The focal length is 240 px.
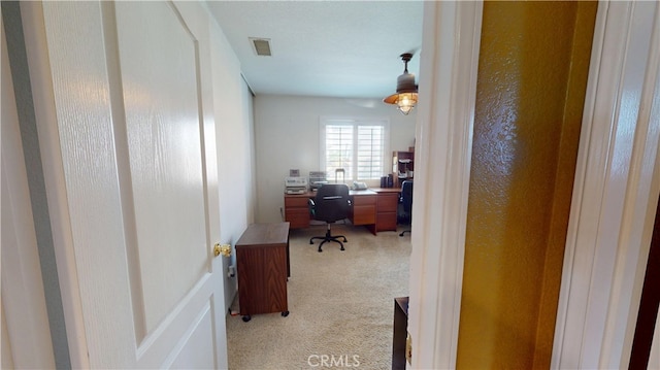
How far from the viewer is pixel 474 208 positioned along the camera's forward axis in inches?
19.0

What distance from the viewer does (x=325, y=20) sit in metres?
1.77

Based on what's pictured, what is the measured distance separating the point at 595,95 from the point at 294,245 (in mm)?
3407

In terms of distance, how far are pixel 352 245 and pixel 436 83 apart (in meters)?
3.25

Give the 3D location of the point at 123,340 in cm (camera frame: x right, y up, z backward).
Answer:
(-45, -34, -52)

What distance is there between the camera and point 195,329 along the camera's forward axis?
0.85 meters

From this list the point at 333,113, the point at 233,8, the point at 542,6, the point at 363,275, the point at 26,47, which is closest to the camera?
the point at 26,47

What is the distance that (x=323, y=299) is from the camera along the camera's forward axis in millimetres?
2236

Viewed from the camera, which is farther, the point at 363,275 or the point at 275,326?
the point at 363,275

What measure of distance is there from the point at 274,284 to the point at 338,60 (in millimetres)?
2277

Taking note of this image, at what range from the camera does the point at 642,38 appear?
424mm

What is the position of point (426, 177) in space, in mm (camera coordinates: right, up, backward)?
(202, 15, -496)

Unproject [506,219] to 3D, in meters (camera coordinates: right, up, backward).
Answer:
(0.38, -0.07, -0.51)

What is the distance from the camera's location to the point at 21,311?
0.38 meters

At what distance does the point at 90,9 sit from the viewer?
0.45m

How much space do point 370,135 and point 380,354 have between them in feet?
11.2

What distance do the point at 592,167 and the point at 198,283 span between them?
1166 mm

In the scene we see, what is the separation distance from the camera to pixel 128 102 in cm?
56

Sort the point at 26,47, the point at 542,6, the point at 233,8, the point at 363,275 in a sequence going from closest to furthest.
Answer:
the point at 26,47, the point at 542,6, the point at 233,8, the point at 363,275

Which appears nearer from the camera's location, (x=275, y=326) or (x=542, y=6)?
(x=542, y=6)

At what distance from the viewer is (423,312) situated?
52 cm

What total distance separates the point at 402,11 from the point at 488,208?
1.76m

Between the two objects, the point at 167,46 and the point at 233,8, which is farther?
the point at 233,8
